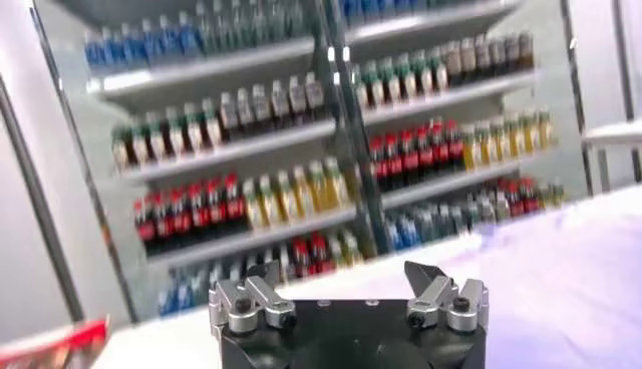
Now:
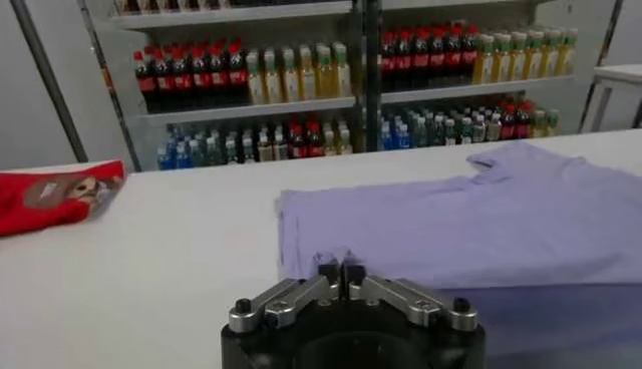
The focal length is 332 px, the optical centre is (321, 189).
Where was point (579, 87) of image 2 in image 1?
[571, 155]
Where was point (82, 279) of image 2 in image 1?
out of view
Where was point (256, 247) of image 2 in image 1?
out of view
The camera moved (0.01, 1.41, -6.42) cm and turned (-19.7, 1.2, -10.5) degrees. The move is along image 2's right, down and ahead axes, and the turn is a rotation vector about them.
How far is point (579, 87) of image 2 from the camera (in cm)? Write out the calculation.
Match in image 1: (571, 155)
Lens distortion: small
Corrected for the turn = (571, 155) rotated by (19.7, -1.2, 10.5) degrees = (591, 84)
Shift in x = 591 - 579 = 12 px
Pixels from centre = 591 - 321 = 270 px
Depth = (focal length * move right - pixels from centre * move ahead) / shift = (332 * 0.01 - 270 * (-6.42)) / 12 = (3.32 - (-1733.4)) / 12 = 1736.72 / 12 = 144.7 cm
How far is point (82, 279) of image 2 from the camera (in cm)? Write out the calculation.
Match in image 1: out of view, so can't triangulate
Estimated depth ≈ 39.0 cm
